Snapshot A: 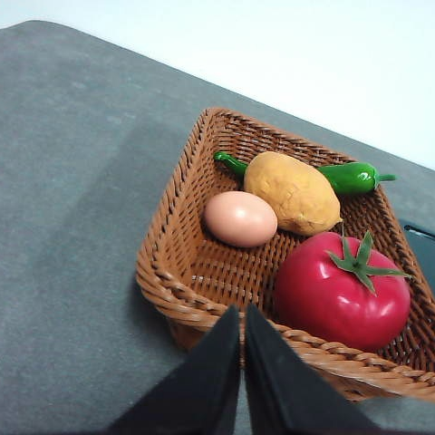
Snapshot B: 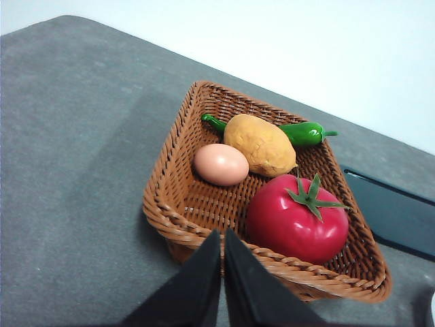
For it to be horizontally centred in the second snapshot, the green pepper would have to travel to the left.
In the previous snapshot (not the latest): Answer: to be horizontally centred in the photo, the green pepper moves left.
